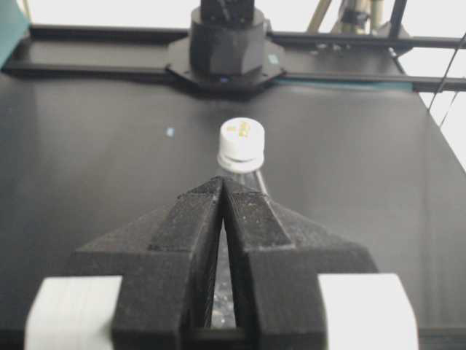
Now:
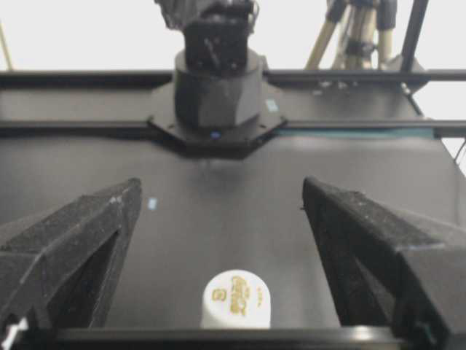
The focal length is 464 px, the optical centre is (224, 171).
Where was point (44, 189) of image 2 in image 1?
[81, 118]
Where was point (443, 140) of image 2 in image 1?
[420, 94]
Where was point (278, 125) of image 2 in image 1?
[278, 75]
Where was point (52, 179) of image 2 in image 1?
[87, 110]
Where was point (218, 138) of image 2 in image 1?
[226, 83]
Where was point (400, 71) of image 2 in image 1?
[388, 36]
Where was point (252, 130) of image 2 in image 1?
[256, 77]
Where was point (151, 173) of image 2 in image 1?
[170, 109]
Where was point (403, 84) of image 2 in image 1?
[390, 48]
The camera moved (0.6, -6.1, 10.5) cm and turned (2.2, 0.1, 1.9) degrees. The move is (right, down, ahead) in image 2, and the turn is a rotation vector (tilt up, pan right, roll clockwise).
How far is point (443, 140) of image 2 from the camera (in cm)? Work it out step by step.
In image 1: (420, 94)
Lens distortion: small
With the camera's turn undone = (420, 94) rotated by (-2.2, -0.1, -1.9) degrees = (416, 106)
Disparity in y = 106 - 140 = -34 px
Pixels from centre = 106 - 171 = -65 px
Depth = (focal length · move down - pixels from centre · move ahead) / disparity = (464 · (-6.1) - (-65) · 10.5) / (-34) = (-2830.4 - (-682.5)) / (-34) = -2147.9 / (-34) = 63.2 cm
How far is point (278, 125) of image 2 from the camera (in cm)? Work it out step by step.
In image 1: (278, 75)
Lens distortion: small
With the camera's turn undone = (278, 75) rotated by (-2.2, -0.1, -1.9) degrees = (274, 92)
Disparity in y = 92 - 125 = -33 px
Pixels from centre = 92 - 171 = -79 px
Depth = (focal length · move down - pixels from centre · move ahead) / disparity = (464 · (-6.1) - (-79) · 10.5) / (-33) = (-2830.4 - (-829.5)) / (-33) = -2000.9 / (-33) = 60.6 cm
